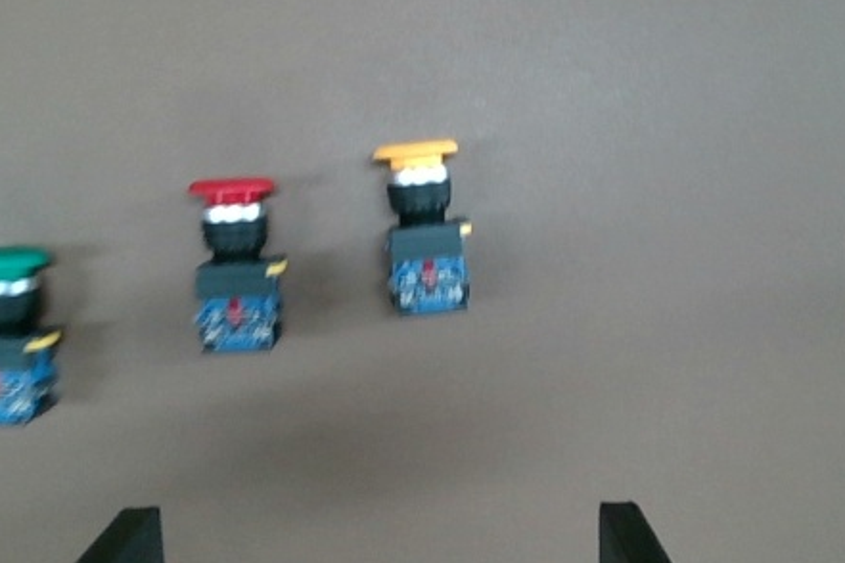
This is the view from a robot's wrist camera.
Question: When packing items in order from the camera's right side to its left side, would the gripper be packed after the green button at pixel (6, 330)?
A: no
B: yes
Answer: A

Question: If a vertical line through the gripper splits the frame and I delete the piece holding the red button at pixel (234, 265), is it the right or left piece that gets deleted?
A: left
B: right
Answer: A

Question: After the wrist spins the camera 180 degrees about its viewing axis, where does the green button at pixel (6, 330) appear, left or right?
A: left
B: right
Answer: B

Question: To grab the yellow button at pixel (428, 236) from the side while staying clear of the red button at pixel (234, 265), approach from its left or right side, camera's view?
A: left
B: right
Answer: B

